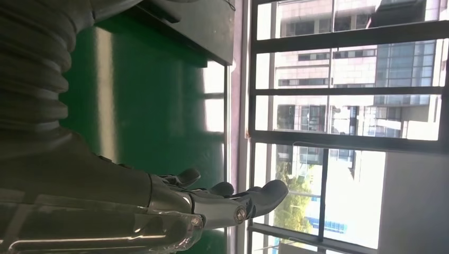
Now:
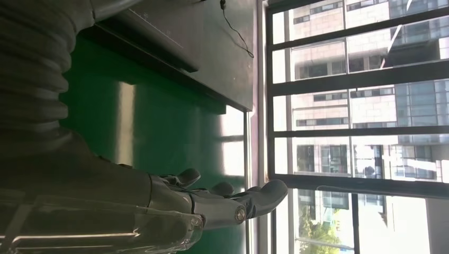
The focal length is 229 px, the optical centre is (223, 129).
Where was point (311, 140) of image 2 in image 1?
[292, 100]
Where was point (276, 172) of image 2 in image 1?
[256, 128]
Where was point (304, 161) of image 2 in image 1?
[284, 120]
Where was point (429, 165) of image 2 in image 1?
[397, 125]
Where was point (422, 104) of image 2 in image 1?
[400, 67]
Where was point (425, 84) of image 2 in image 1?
[406, 47]
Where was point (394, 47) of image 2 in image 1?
[382, 6]
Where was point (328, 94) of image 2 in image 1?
[312, 54]
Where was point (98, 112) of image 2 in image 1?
[81, 59]
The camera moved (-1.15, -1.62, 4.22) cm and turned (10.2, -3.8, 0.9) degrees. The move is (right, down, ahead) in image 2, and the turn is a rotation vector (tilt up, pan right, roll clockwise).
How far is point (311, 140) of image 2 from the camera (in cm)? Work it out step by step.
Same point in image 1: (292, 100)
Lens distortion: small
With the camera's turn undone = (292, 100) rotated by (-10.2, 3.8, -0.9) degrees = (308, 140)
Disparity in x = 308 − 311 = -3 px, too small to triangulate
Depth by eye ≈ 284.9 cm
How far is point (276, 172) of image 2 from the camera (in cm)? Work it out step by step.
Same point in image 1: (256, 128)
Lens distortion: small
With the camera's turn undone = (256, 128) rotated by (-10.2, 3.8, -0.9) degrees = (273, 169)
Disparity in x = 273 − 276 = -3 px, too small to triangulate
Depth by eye ≈ 299.5 cm
